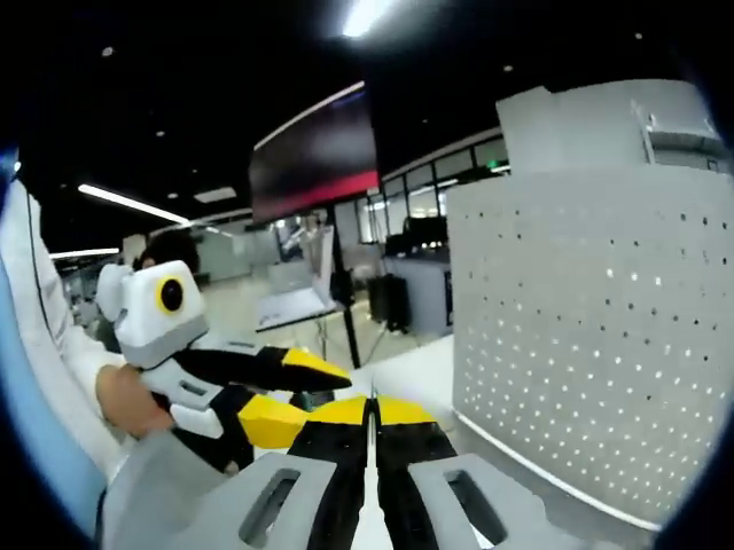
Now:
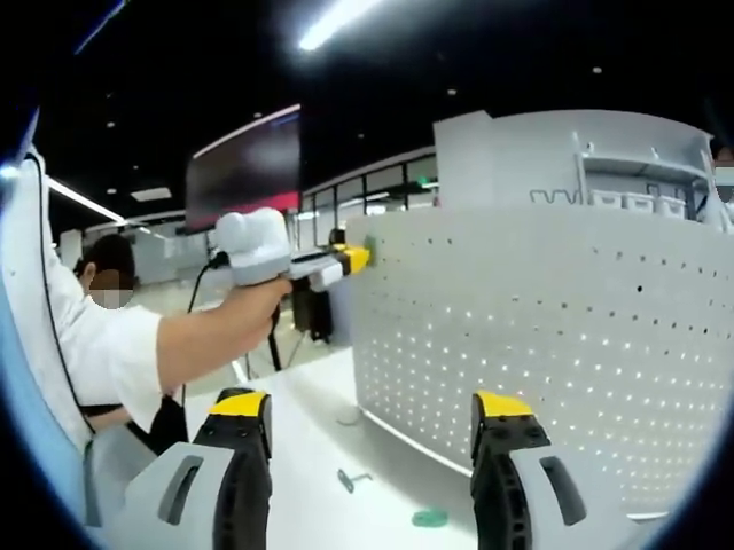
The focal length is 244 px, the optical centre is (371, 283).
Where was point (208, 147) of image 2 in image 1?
[270, 135]
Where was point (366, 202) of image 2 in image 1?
[437, 189]
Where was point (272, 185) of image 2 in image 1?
[346, 170]
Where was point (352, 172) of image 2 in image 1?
[421, 159]
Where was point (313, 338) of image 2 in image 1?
[391, 329]
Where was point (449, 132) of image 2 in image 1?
[513, 111]
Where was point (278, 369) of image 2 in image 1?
[357, 365]
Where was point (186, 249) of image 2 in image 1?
[256, 244]
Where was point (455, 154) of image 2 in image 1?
[523, 133]
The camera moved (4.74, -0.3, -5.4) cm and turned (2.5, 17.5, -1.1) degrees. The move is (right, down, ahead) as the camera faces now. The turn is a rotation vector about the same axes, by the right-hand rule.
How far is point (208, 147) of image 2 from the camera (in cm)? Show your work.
In image 1: (270, 135)
Lens distortion: too large to triangulate
Estimated depth ≈ 66.2 cm
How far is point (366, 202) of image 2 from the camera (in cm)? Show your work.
In image 1: (437, 189)
Lens distortion: too large to triangulate
Estimated depth ≈ 467.0 cm
